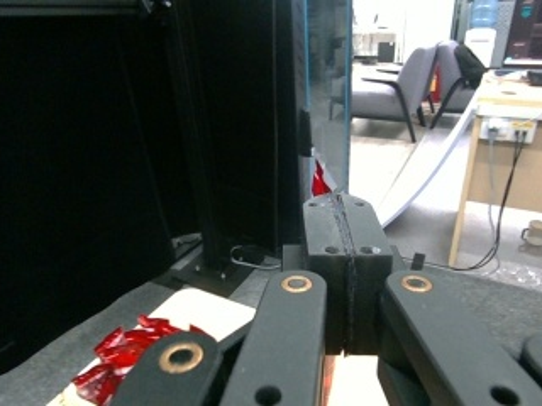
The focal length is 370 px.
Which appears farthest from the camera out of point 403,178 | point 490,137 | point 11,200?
point 403,178

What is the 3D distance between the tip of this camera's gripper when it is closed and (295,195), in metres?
1.34

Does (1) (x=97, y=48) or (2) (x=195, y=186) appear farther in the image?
(2) (x=195, y=186)

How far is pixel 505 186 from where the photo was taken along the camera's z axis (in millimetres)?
1311

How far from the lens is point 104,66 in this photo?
117.5 cm

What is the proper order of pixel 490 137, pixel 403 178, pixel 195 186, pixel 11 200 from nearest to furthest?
pixel 11 200, pixel 490 137, pixel 195 186, pixel 403 178

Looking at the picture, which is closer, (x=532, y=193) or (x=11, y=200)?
(x=11, y=200)

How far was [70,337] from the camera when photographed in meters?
1.31

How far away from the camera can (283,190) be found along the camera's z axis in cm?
145.3

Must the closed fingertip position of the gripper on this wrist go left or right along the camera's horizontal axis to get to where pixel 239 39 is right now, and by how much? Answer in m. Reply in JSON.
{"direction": "left", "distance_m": 0.115}

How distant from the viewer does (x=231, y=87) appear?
1274 millimetres

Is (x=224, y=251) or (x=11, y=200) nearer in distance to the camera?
(x=11, y=200)

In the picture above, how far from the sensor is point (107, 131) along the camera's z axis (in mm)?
1242

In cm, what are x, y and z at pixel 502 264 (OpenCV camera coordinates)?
(101.5, 27.2, 152.4)

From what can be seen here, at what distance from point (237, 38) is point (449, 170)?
1.87 m

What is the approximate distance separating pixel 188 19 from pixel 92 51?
0.31m

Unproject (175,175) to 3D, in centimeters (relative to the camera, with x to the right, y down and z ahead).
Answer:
(-37.5, -11.1, 150.4)

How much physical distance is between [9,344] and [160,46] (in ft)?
3.46

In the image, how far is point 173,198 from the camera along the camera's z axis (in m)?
1.54

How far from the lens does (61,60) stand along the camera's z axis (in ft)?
3.53

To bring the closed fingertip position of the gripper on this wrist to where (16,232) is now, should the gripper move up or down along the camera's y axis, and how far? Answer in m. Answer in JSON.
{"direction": "down", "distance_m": 0.078}

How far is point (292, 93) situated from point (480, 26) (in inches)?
127.13

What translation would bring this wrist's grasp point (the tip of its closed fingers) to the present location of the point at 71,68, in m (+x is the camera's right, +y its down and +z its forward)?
(-0.585, -0.392, 0.992)

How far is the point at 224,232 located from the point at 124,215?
45.2cm

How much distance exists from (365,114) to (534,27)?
176.7 cm

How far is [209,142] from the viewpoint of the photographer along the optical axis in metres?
1.44

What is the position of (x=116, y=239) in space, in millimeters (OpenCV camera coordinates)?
(-549, 130, 1367)
